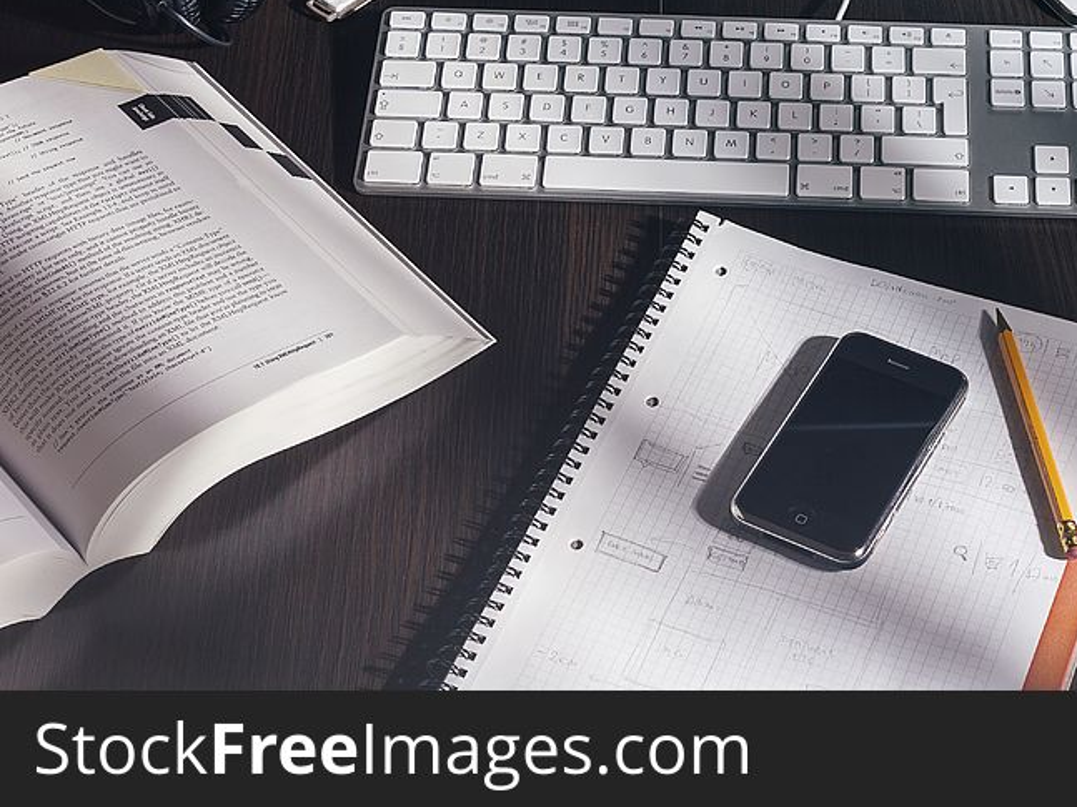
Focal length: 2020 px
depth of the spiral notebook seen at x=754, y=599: 80 cm
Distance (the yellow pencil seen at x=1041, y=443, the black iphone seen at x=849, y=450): 8 cm
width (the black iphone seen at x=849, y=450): 6 cm
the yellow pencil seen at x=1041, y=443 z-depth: 83 cm
